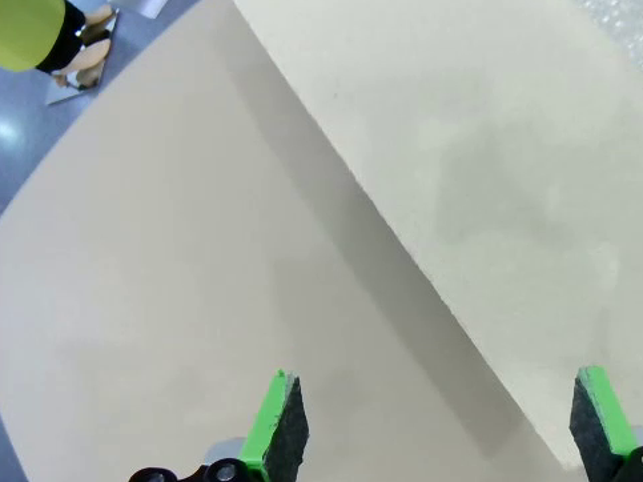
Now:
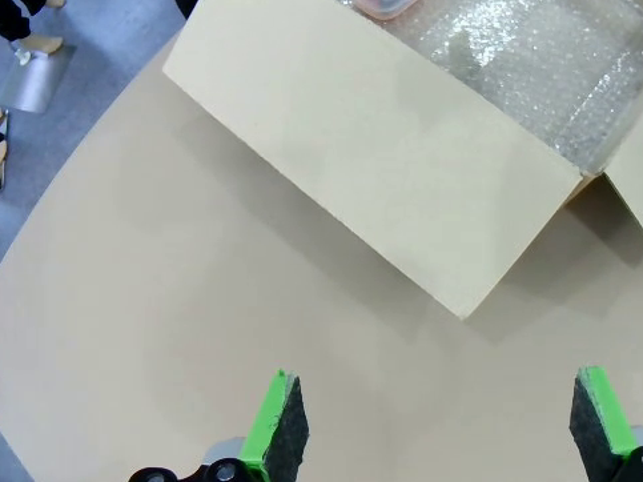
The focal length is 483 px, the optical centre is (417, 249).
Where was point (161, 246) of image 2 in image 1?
[183, 227]
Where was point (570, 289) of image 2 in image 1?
out of view
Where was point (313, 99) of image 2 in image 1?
[419, 71]
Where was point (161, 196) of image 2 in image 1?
[197, 159]
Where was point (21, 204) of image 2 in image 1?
hidden
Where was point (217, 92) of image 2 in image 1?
[285, 32]
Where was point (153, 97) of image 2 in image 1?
[218, 25]
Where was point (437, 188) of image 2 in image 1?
[589, 274]
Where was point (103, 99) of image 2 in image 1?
hidden
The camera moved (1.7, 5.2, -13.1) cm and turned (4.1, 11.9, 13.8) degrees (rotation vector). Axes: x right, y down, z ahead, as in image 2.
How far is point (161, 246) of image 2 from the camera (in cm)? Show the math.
In image 1: (183, 227)
Lens distortion: too large to triangulate
Depth by eye ≈ 38.8 cm
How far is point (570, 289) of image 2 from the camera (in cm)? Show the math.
In image 1: out of view, so can't triangulate
Depth by eye ≈ 38.4 cm
